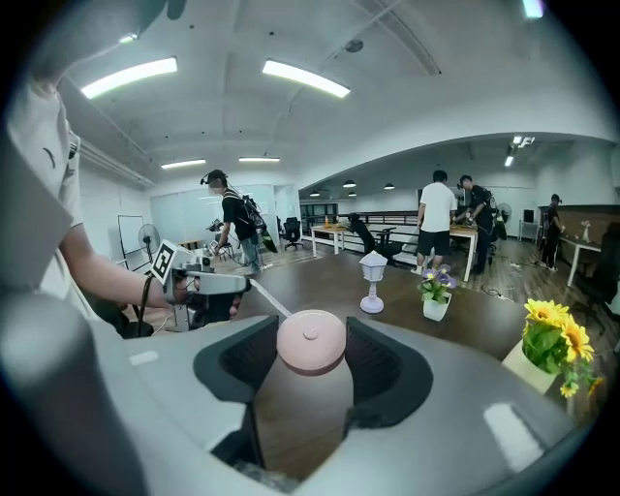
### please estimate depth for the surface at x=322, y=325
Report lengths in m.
0.10

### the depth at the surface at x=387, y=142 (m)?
2.44

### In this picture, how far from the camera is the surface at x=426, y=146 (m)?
1.93

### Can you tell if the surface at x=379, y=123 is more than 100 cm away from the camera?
Yes

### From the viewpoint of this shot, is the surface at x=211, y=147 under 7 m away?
Yes

